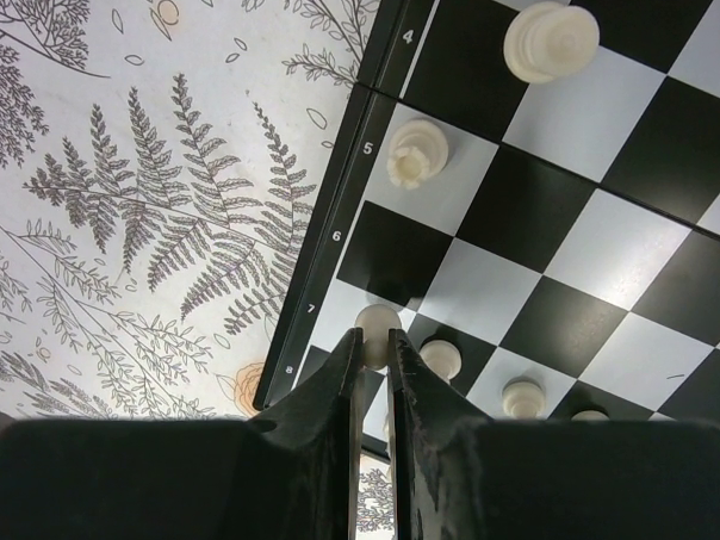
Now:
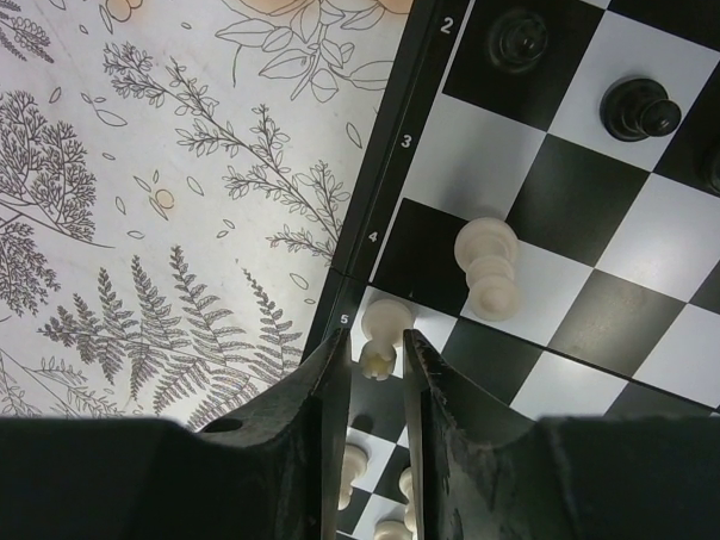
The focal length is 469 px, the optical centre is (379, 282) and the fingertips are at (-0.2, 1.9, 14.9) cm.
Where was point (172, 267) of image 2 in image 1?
[174, 102]
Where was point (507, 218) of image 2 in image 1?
[571, 2]
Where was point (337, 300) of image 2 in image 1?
[361, 125]
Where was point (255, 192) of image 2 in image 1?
[272, 1]
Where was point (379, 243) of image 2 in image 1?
[414, 46]
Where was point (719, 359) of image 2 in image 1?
out of view
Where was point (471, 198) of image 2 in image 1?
out of view
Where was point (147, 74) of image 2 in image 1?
out of view
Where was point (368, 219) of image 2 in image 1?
[404, 15]
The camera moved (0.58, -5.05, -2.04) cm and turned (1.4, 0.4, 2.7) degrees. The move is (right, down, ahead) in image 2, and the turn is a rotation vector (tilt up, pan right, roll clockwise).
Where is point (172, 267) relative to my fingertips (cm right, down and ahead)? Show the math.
Match in image 1: (174, 102)
Lens distortion: small
Without the rotation = (174, 102) rotated by (-1.4, -0.4, -2.7) degrees = (164, 124)
Shift in y = 124 - 267 = -143 px
Pixels from centre = 124 - 282 = -158 px
Depth = (focal length * move down - pixels from centre * move ahead) / shift = (469 * (-5.05) - (-158) * (-2.04)) / (-143) = (-2368.45 - 322.32) / (-143) = -2690.77 / (-143) = 18.8 cm
Right of the camera = (x - centre x) * depth / focal length = (172 - 379) * 18.8 / 469 = -8.3 cm
Down from the camera = (y - centre y) * depth / focal length = (267 - 282) * 18.8 / 469 = -0.6 cm
Offset = (right, down, depth) - fingertips = (-8.3, -0.6, 18.8) - (-0.2, 1.9, 14.9) = (-8.1, -2.5, 3.9) cm
Between the fingers? no
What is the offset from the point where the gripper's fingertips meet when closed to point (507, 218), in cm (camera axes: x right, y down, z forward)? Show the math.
Match in image 1: (571, 2)
Lens distortion: small
Without the rotation = (571, 2) rotated by (-1.4, -0.4, -2.7) degrees = (552, 10)
Shift in y = 10 - 218 = -208 px
Pixels from centre = 10 - 282 = -272 px
Depth = (focal length * move down - pixels from centre * move ahead) / shift = (469 * (-5.05) - (-272) * (-2.04)) / (-208) = (-2368.45 - 554.88) / (-208) = -2923.33 / (-208) = 14.1 cm
Right of the camera = (x - centre x) * depth / focal length = (507 - 379) * 14.1 / 469 = 3.8 cm
Down from the camera = (y - centre y) * depth / focal length = (218 - 282) * 14.1 / 469 = -1.9 cm
Offset = (right, down, depth) - fingertips = (3.8, -1.9, 14.1) - (-0.2, 1.9, 14.9) = (4.0, -3.8, -0.8) cm
Between the fingers? no
